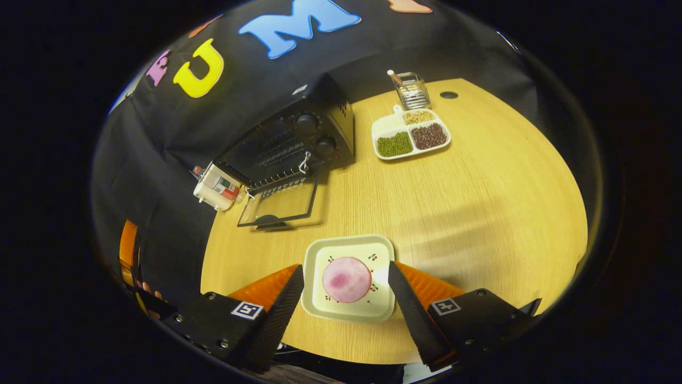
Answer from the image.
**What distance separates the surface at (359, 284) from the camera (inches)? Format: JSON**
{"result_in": 8.4}

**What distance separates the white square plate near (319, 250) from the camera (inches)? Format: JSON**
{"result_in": 11.0}

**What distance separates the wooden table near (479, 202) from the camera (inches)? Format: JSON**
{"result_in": 7.2}

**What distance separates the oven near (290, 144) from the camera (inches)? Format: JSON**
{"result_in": 17.0}

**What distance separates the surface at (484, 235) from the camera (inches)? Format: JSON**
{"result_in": 6.3}

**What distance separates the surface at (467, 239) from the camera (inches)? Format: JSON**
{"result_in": 6.8}

